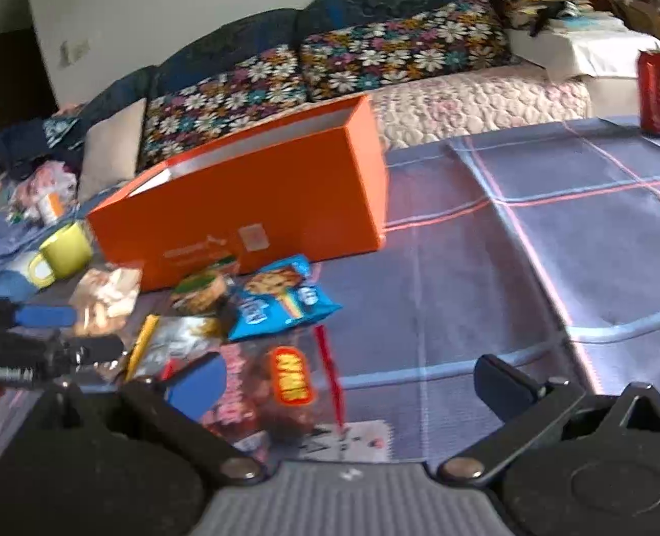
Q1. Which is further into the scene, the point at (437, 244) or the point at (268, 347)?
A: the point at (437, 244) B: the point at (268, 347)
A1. A

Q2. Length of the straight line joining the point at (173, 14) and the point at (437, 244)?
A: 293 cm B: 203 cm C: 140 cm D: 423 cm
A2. B

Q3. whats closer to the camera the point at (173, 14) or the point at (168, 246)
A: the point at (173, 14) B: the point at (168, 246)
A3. B

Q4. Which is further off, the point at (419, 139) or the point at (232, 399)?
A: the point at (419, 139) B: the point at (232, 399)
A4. A

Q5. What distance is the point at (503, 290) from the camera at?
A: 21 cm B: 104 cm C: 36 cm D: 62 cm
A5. A

